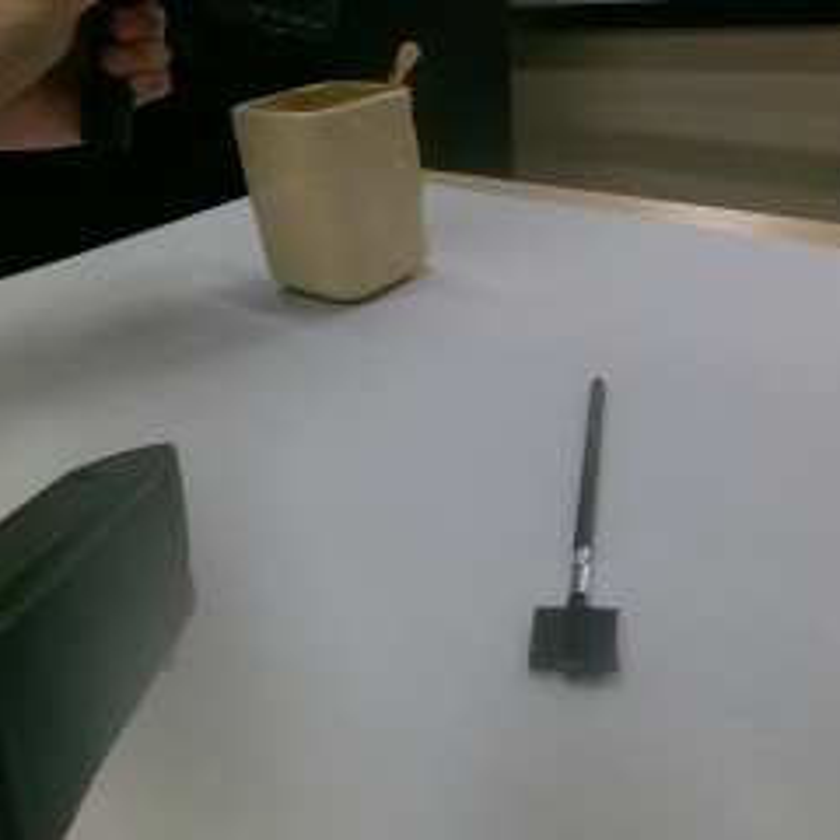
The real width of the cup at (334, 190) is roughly 0.097 m.
